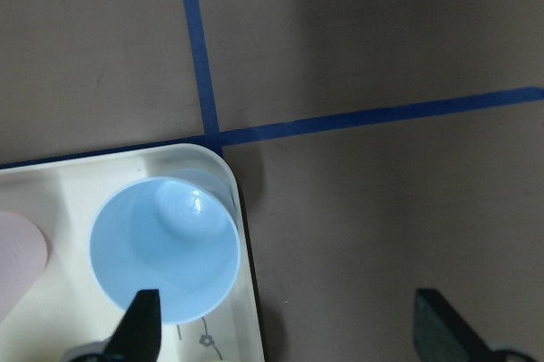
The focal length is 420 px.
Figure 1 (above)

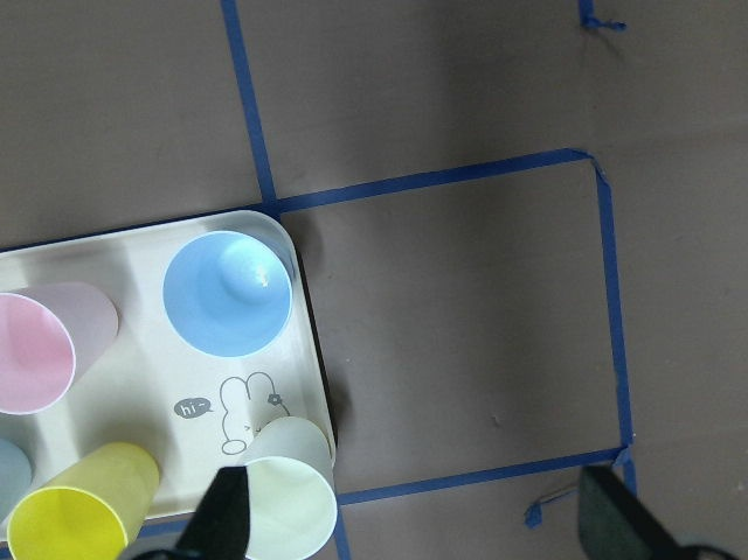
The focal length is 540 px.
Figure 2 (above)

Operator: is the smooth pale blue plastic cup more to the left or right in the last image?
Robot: left
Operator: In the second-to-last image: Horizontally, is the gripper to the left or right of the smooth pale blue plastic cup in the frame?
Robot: right
